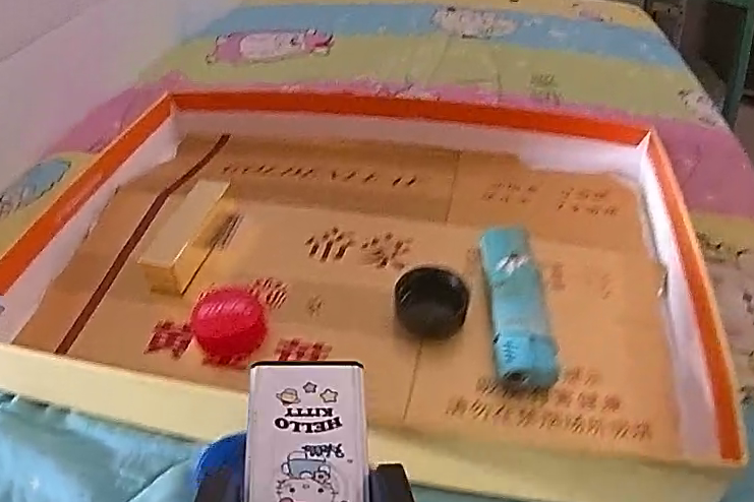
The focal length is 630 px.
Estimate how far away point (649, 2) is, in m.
1.502
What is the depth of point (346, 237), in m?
0.288
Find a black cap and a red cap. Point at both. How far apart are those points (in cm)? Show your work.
Black cap: at (428, 298), depth ≈ 24.4 cm
Red cap: at (231, 325), depth ≈ 24.2 cm
Offset in the image plane ≈ 7.8 cm
Depth offset = 24.4 − 24.2 = 0.2 cm
Straight-line distance = √(offset in the image plane² + depth offset²) = √(7.8² + 0.2²) = 7.8 cm
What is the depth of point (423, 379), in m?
0.229
